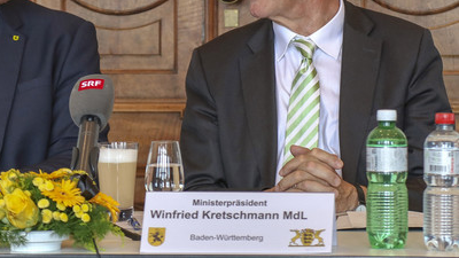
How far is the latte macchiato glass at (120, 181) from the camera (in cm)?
369.4
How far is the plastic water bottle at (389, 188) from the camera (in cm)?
332.4
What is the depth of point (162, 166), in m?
3.587
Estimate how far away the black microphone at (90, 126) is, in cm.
356.3
